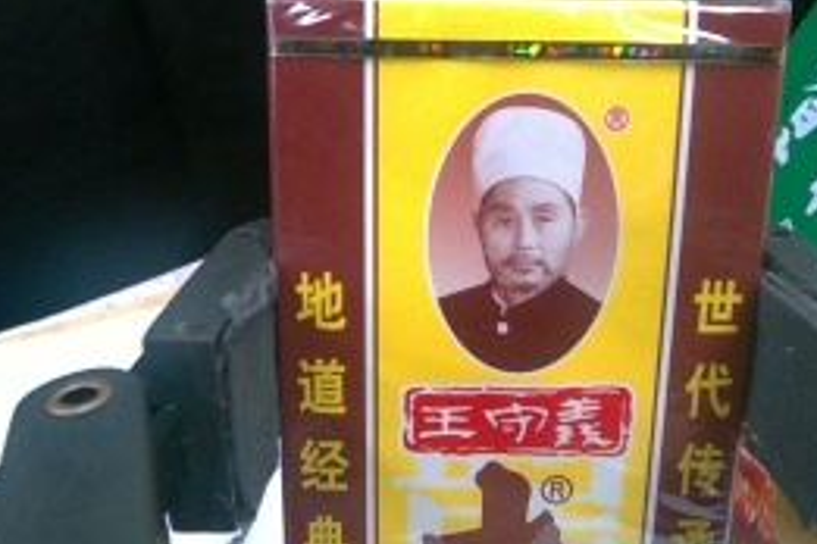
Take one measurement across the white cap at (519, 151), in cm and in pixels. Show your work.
Physical size ≈ 1.3 cm
Edge pixels: (473, 149), (583, 156)
Size in pixels = √((583 − 473)² + (156 − 149)²) = 110 px
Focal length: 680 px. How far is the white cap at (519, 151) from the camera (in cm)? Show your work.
Depth = focal length × physical size ÷ size in pixels = 680 × 1.3 ÷ 110 = 8.0 cm
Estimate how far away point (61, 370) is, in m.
0.327
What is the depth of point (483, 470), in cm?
8.8
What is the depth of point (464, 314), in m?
0.085
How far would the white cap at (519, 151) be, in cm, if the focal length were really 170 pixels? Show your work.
Depth = focal length × physical size ÷ size in pixels = 170 × 1.3 ÷ 110 = 2.0 cm
